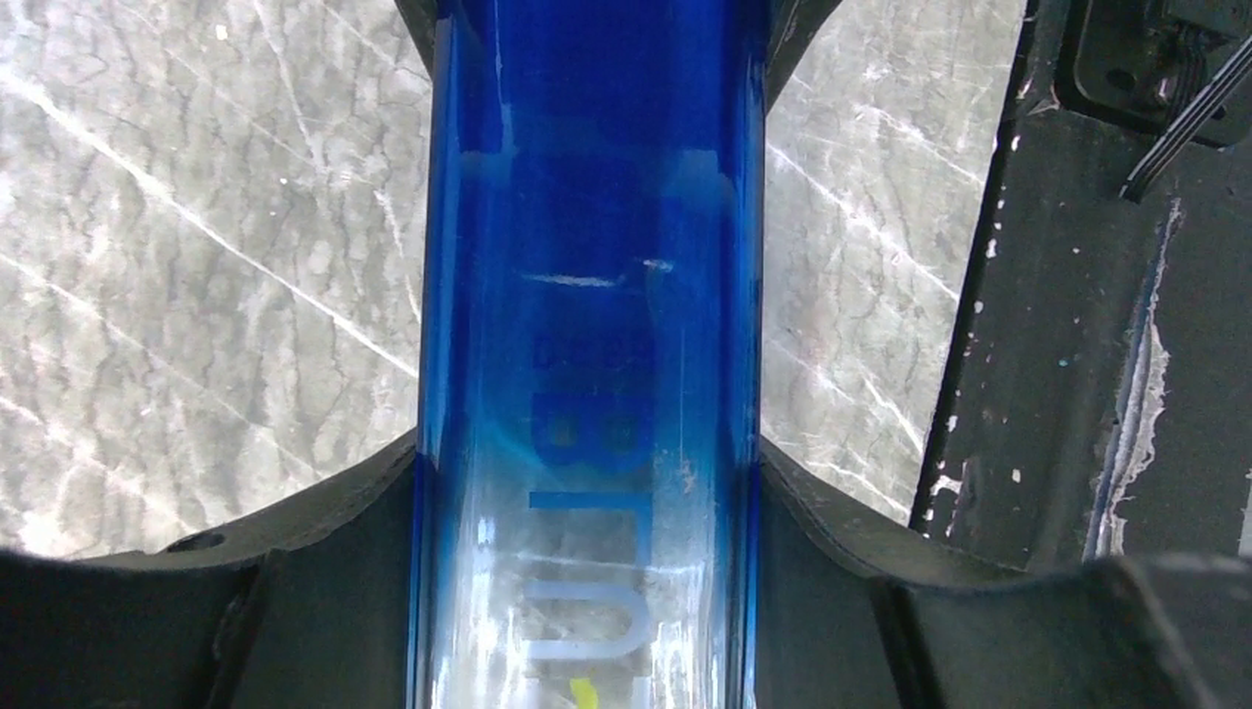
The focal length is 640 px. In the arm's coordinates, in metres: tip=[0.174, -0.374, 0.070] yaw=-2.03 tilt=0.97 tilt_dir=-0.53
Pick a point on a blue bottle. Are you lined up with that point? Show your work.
Blue bottle: at (592, 324)
Where the gripper would land if it went straight down: (598, 433)
Gap right in the image: about -0.004 m
Gap up in the image: about 0.019 m
Image right, in the arm's axes = (cos(yaw), sin(yaw)) = (cos(-2.03), sin(-2.03)) = (-0.443, -0.896)
Image up, in the arm's axes = (-sin(yaw), cos(yaw)) = (0.896, -0.443)
Move = gap right * image right + gap up * image up = -0.004 * (-0.443, -0.896) + 0.019 * (0.896, -0.443) = (0.019, -0.005) m
Goal = tip + move = (0.174, -0.374) + (0.019, -0.005) = (0.193, -0.379) m
Distance to move = sqrt(0.019^2 + (-0.005)^2) = 0.01965 m
Lined up (within 0.02 m)? 0.01965 < 0.02, so yes
